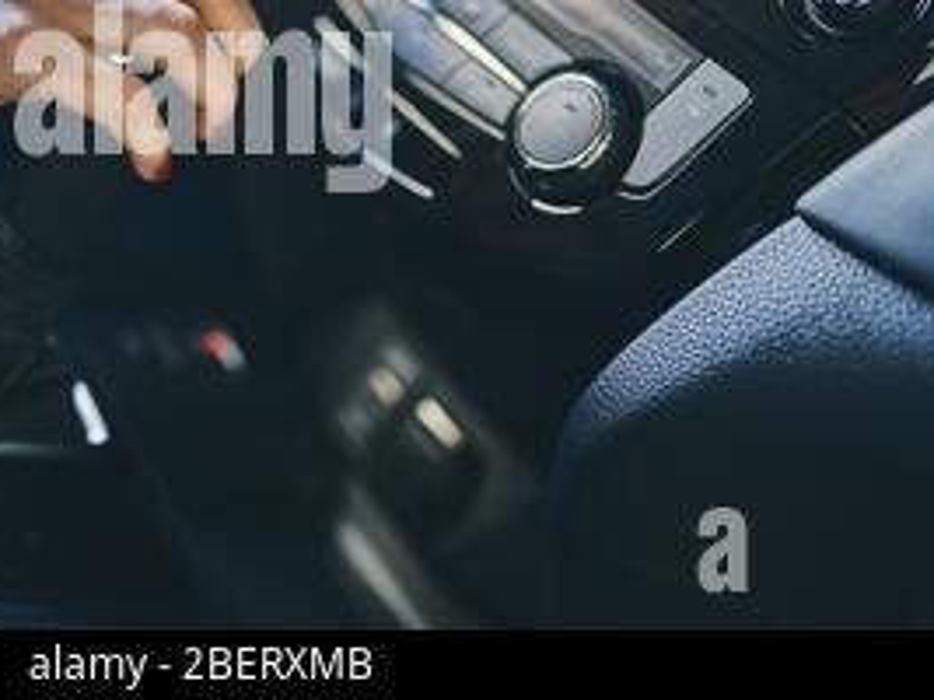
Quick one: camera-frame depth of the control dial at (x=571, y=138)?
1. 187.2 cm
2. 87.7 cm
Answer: 2.
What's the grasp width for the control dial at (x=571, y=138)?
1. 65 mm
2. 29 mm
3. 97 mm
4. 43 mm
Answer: 4.
